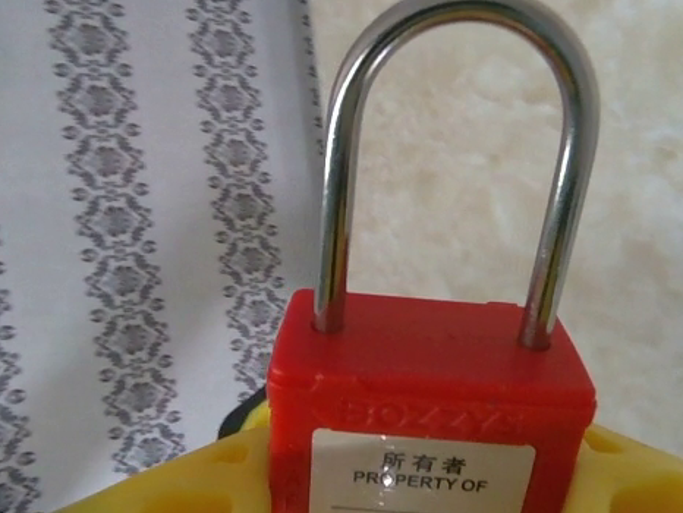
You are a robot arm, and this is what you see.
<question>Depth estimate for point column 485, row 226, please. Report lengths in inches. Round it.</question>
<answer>Point column 485, row 226 has a depth from the camera of 16 inches.</answer>
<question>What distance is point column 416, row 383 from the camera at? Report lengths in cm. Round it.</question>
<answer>Point column 416, row 383 has a depth from the camera of 6 centimetres.</answer>
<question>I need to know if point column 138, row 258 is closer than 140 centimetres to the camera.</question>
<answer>Yes</answer>
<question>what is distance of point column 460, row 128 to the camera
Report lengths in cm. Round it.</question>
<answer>Point column 460, row 128 lies at roughly 41 centimetres from the camera.</answer>
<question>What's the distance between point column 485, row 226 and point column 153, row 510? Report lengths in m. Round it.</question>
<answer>The estimated distance from point column 153, row 510 to point column 485, row 226 is 0.36 metres.</answer>
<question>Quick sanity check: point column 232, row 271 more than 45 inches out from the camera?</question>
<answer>No</answer>
